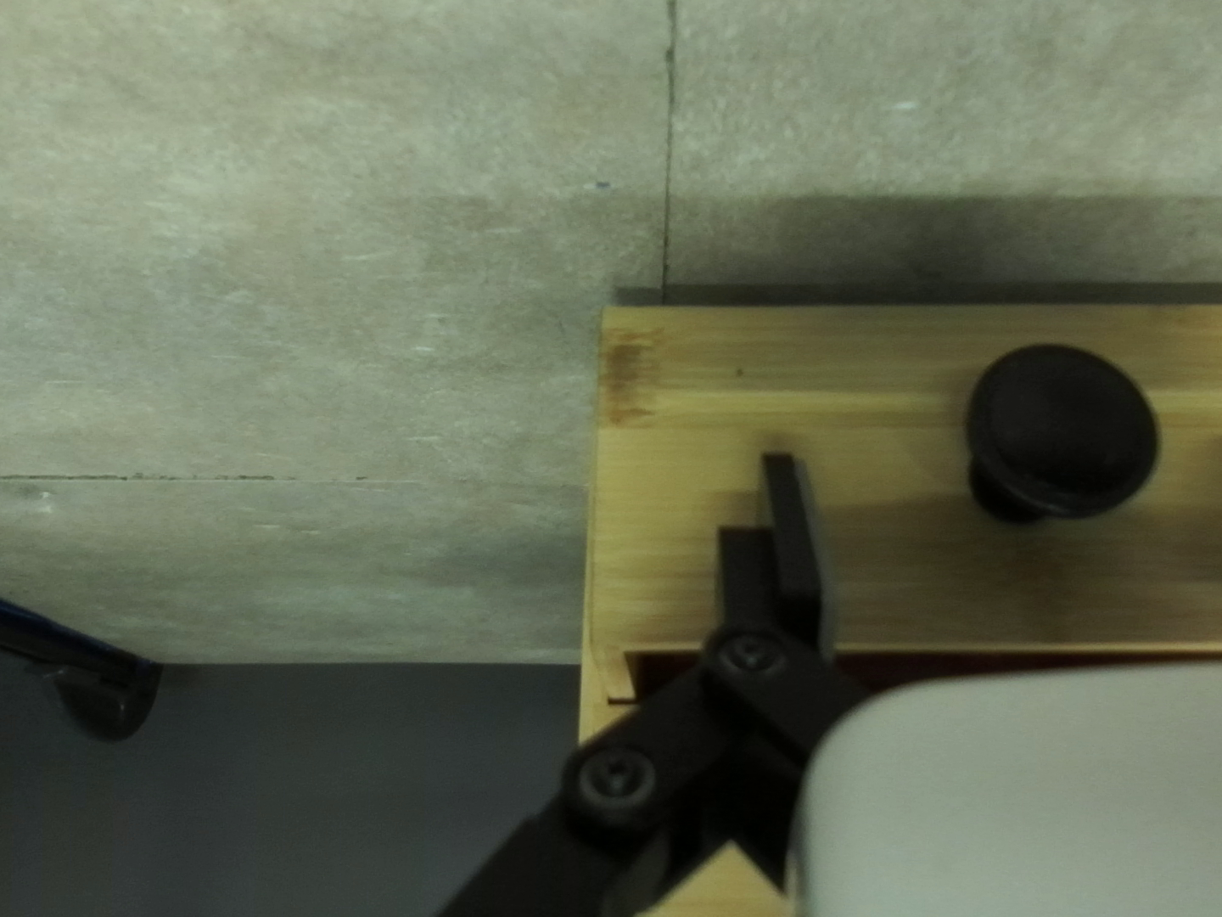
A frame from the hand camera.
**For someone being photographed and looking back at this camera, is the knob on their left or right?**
left

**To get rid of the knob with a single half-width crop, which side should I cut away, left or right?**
right

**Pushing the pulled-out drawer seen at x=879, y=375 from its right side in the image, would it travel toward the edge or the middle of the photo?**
the middle

